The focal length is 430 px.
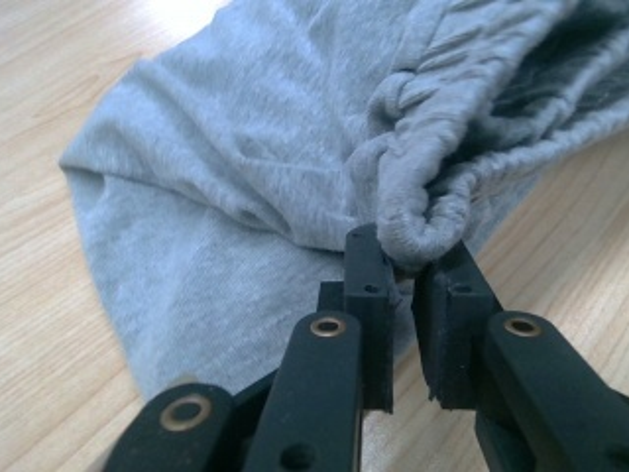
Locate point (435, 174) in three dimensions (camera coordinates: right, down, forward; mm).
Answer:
(27, -14, 92)

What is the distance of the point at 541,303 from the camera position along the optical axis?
118 mm

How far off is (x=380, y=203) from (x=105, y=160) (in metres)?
0.115

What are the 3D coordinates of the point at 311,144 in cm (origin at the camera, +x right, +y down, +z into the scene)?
(0.0, -2.6, 12.1)

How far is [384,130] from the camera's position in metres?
0.108

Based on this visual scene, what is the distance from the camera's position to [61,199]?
18.2 centimetres

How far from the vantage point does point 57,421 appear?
0.425ft

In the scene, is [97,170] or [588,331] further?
[97,170]

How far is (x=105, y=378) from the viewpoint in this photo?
134 millimetres

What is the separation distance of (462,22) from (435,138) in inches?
1.79

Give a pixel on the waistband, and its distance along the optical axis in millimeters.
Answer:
[419,225], 86 millimeters

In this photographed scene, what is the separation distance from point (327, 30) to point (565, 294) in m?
0.119

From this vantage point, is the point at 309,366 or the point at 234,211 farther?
the point at 234,211

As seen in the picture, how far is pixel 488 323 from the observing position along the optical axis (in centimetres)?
6.9

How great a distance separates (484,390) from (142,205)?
12.4 cm

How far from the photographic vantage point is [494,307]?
0.073 m

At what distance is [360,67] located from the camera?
128 mm

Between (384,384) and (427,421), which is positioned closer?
(384,384)
